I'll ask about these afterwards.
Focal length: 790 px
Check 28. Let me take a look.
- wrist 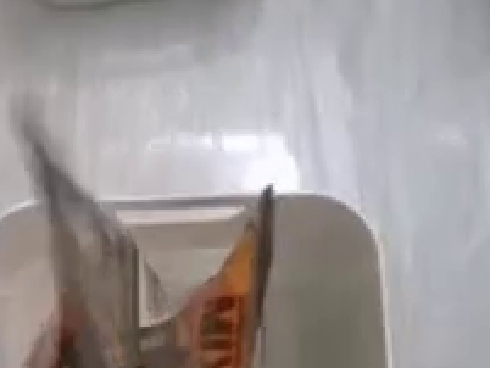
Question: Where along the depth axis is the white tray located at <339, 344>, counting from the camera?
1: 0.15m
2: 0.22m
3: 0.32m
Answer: 3

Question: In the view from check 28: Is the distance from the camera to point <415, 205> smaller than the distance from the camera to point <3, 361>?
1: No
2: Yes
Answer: 1

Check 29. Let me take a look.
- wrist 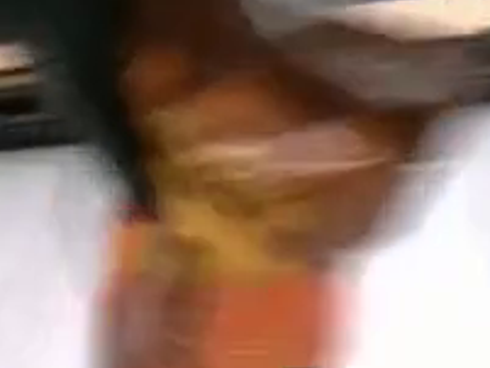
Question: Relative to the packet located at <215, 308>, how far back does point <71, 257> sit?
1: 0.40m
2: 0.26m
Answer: 1

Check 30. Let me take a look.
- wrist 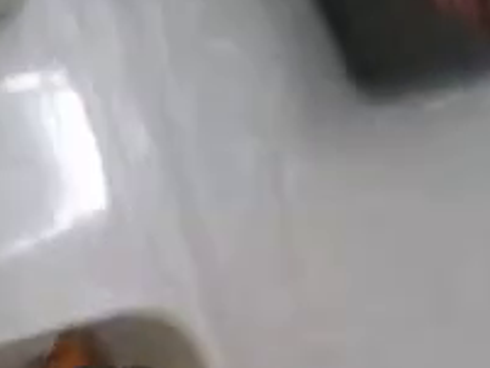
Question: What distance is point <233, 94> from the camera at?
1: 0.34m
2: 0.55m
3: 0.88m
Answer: 1

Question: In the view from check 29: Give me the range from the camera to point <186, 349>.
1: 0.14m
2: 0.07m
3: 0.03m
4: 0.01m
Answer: 1

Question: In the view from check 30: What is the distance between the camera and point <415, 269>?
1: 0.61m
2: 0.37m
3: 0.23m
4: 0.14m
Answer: 2

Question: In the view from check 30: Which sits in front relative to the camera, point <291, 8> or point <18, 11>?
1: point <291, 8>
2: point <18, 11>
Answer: 2

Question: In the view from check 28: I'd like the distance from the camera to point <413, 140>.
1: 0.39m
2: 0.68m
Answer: 1

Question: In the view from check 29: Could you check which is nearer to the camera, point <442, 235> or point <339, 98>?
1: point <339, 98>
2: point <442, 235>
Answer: 1

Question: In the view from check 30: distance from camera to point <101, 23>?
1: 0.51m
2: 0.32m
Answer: 2

